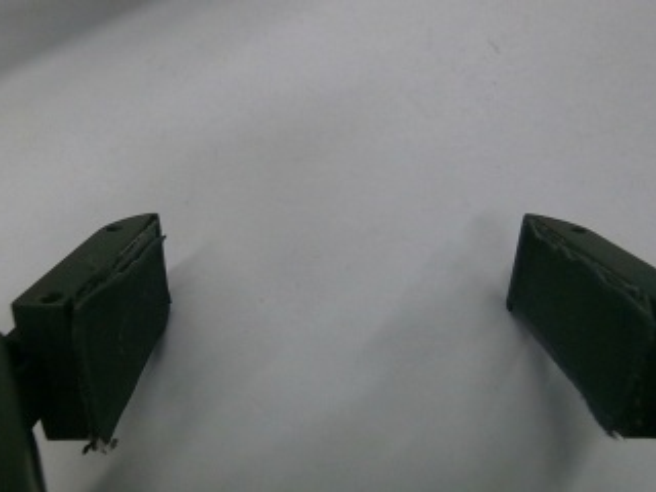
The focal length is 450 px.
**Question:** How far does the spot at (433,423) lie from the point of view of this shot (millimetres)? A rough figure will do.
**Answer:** ~94mm

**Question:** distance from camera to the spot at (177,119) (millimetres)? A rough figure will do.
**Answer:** ~126mm

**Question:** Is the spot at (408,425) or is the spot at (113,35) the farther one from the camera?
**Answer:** the spot at (113,35)

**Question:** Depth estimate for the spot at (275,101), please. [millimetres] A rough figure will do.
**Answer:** ~131mm

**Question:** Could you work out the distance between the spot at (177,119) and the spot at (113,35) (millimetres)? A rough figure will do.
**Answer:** ~43mm

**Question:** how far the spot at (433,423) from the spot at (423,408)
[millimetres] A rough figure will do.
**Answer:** ~3mm

